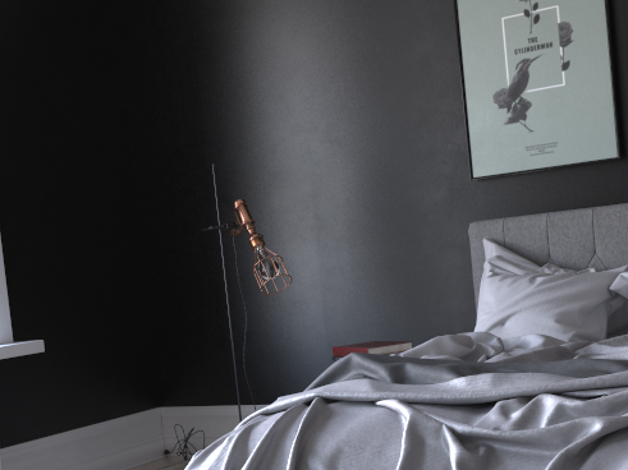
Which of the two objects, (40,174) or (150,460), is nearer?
(40,174)

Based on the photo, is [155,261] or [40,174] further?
[155,261]

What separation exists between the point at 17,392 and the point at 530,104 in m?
3.20

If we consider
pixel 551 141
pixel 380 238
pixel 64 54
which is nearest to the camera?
pixel 551 141

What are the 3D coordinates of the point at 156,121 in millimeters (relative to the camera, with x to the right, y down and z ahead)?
(-1010, -722, 7309)

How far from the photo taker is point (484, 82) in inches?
243

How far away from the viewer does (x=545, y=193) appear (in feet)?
19.9

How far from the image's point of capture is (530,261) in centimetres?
593

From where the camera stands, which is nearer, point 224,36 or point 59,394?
point 59,394

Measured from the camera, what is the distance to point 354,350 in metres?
5.84

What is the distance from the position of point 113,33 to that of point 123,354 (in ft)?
6.80

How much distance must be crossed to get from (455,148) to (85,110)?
234 cm

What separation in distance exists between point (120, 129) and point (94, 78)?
0.38m

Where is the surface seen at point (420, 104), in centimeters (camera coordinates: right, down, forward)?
(58, -71, 640)

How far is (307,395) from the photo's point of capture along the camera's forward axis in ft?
13.2

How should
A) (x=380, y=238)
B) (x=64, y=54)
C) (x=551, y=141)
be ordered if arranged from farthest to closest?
(x=64, y=54) → (x=380, y=238) → (x=551, y=141)

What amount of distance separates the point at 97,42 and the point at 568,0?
9.67ft

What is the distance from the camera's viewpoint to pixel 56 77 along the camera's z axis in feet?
22.6

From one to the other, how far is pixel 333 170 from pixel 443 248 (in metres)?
0.82

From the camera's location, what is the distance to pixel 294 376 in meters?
6.86

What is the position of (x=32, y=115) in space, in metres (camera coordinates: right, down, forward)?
(-1.66, -0.70, 6.66)

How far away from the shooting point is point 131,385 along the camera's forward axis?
23.5ft

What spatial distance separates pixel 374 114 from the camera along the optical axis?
654 centimetres
